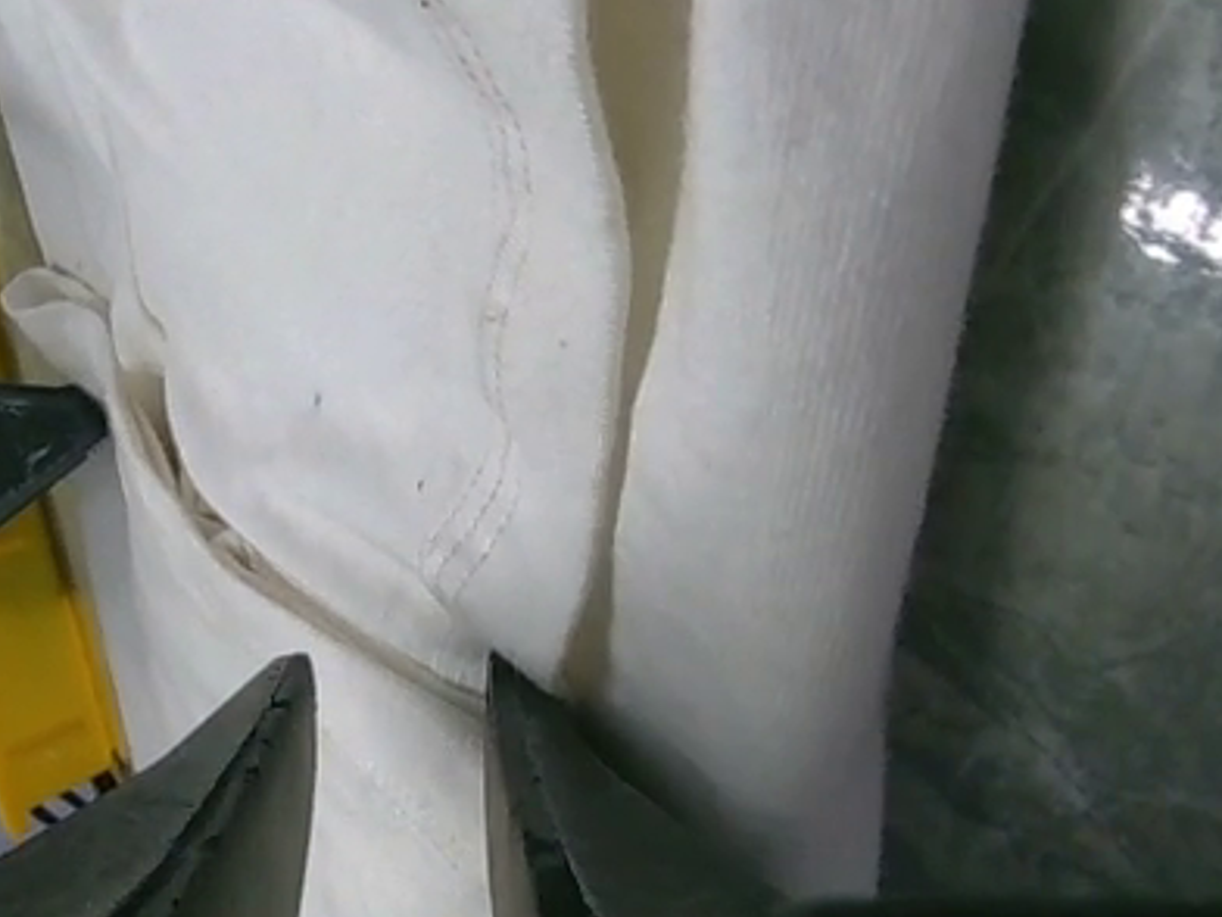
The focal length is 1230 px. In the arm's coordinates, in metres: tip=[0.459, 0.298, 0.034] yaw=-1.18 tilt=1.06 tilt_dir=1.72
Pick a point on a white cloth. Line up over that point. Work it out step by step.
White cloth: at (503, 151)
Where the gripper would land: (439, 663)
Offset right in the picture ~ 0.006 m
Offset up in the picture ~ 0.067 m
Picture right, in the arm's axes = (cos(yaw), sin(yaw)) = (cos(-1.18), sin(-1.18)) = (0.381, -0.925)
Picture up, in the arm's axes = (-sin(yaw), cos(yaw)) = (0.925, 0.381)
Move = offset right * picture right + offset up * picture up = 0.006 * (0.381, -0.925) + 0.067 * (0.925, 0.381) = (0.064, 0.020) m
Target = tip + move = (0.459, 0.298) + (0.064, 0.020) = (0.523, 0.318) m
Distance to move = sqrt(0.064**2 + 0.020**2) = 0.067 m
Lined up to begin with (within 0.02 m)? 0.067 >= 0.02, so no
